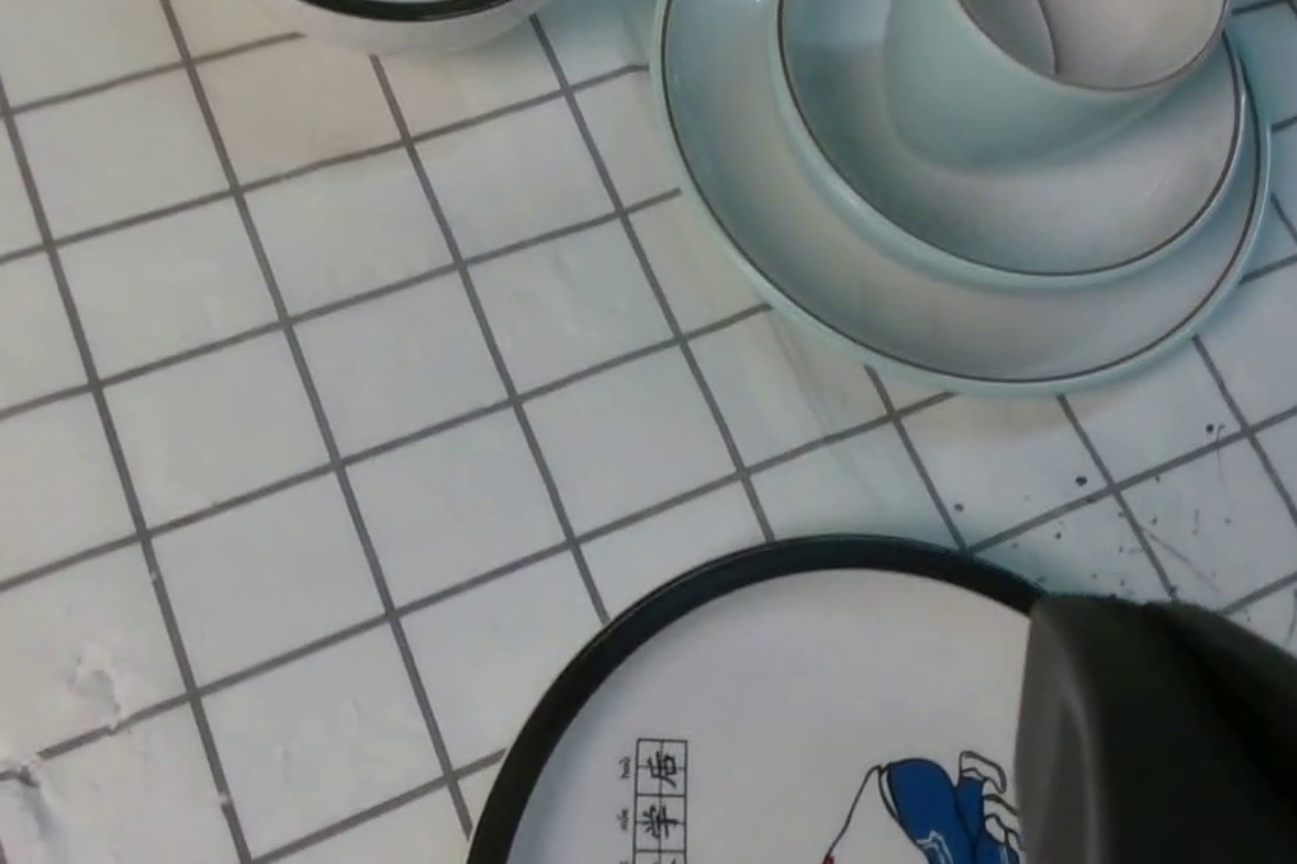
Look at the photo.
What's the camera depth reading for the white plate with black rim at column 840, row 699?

13.1 in

